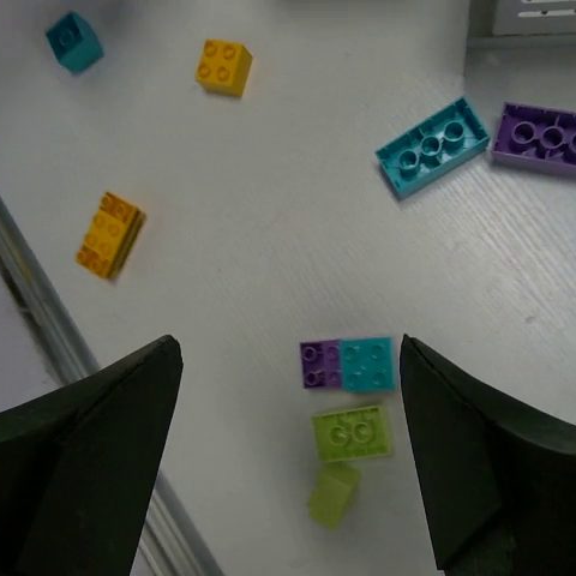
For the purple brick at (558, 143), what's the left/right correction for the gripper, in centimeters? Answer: 15.5 centimetres to the right
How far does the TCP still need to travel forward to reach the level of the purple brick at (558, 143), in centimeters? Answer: 16.8 centimetres
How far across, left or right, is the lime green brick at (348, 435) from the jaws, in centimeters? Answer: 3.1 centimetres to the right
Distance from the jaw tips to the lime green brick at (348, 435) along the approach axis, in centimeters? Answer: 4.1 centimetres
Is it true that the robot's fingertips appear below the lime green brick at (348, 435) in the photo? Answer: no
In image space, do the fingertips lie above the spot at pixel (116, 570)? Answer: yes
